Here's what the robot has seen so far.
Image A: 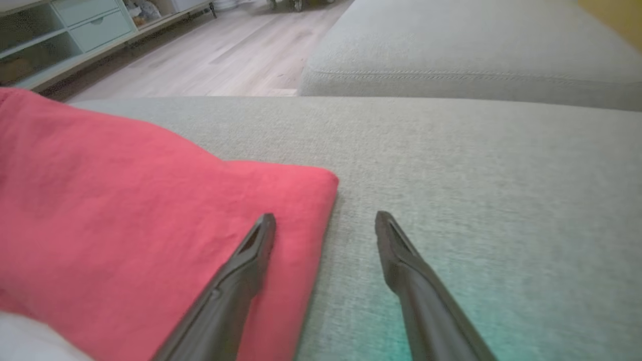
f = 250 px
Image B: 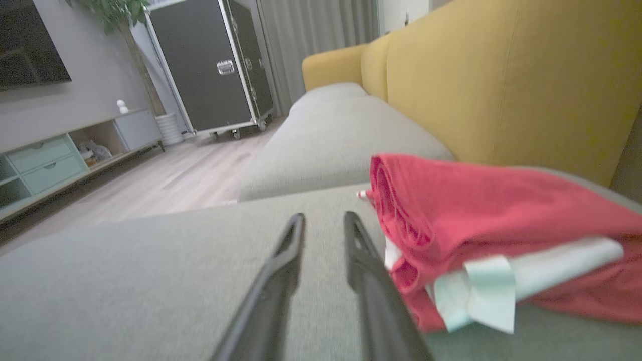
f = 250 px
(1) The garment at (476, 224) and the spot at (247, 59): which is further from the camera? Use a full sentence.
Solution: Comparing how far the garment at (476, 224) and the spot at (247, 59) are from the camera, the farther is the spot at (247, 59).
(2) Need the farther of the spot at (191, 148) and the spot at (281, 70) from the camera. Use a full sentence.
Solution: Looking at the spot at (191, 148) and the spot at (281, 70), the one further back is the spot at (281, 70).
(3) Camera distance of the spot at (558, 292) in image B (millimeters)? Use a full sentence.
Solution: Seen from the camera, the spot at (558, 292) in image B lies at a depth of 165 mm.
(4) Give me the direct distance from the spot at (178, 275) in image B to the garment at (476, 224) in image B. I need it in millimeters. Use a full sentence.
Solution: The distance of the spot at (178, 275) in image B from the garment at (476, 224) in image B is about 295 mm.
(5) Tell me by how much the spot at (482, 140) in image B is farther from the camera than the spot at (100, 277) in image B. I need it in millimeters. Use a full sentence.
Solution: Subtracting the depth of the spot at (100, 277) in image B from that of the spot at (482, 140) in image B gives 227 mm.
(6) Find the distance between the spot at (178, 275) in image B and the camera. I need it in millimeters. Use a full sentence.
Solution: The distance between the camera and the spot at (178, 275) in image B comes out to 273 mm.
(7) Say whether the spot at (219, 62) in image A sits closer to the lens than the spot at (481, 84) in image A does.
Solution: No
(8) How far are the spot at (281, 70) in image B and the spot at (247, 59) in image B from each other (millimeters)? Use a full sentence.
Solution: distance from the spot at (281, 70) in image B to the spot at (247, 59) in image B is roughly 829 mm
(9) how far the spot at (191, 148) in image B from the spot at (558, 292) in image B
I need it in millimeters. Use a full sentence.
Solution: Going straight from the spot at (191, 148) in image B to the spot at (558, 292) in image B covers 2989 mm.
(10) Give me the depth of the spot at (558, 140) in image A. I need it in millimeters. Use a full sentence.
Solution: From where the picture was taken, the spot at (558, 140) in image A is about 176 mm away.
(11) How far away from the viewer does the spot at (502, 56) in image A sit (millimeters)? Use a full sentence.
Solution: The distance from the camera to the spot at (502, 56) in image A is 343 mm.
